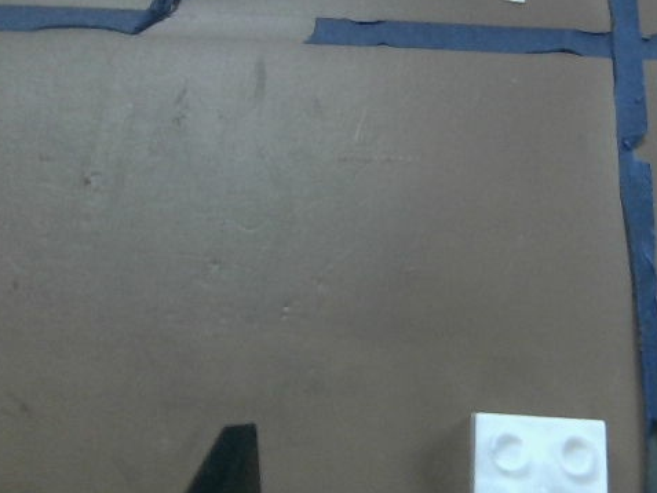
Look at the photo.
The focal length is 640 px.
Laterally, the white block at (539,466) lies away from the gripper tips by 21 mm to the right.
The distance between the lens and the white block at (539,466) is 154 mm.
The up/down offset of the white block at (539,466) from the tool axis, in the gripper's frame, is 4 mm down.
